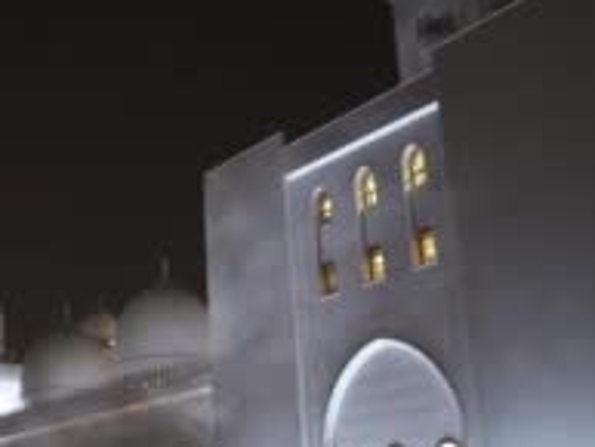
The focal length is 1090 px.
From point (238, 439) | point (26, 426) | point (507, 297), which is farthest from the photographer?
point (26, 426)

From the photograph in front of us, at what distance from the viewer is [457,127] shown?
17731 mm

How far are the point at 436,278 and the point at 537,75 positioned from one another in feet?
11.2

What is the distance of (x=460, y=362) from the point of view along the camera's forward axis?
56.3 ft

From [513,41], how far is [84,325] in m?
20.8

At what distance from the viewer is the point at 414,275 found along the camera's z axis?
1827 centimetres

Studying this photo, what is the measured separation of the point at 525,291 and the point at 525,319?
384 millimetres

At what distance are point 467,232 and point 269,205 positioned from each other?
190 inches

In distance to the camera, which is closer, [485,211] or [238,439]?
[485,211]

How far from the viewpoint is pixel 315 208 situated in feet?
67.1

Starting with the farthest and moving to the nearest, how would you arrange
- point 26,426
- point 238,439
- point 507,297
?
point 26,426
point 238,439
point 507,297

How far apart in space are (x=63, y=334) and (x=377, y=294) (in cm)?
1442

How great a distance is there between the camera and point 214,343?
69.6 feet

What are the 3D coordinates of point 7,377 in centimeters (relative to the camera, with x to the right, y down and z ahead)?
(-831, 451, 3087)

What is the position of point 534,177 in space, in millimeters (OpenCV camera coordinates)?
(3200, -651, 16426)

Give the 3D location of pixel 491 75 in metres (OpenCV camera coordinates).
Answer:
(2.80, -2.22, 17.38)

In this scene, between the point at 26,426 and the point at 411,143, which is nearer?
the point at 411,143

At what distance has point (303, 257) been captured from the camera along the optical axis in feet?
66.5

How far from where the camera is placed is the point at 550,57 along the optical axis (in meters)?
16.7

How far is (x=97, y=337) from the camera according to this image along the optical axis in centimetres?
3278

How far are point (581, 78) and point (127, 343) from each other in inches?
608

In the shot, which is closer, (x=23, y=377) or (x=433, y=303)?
(x=433, y=303)

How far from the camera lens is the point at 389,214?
19059 millimetres
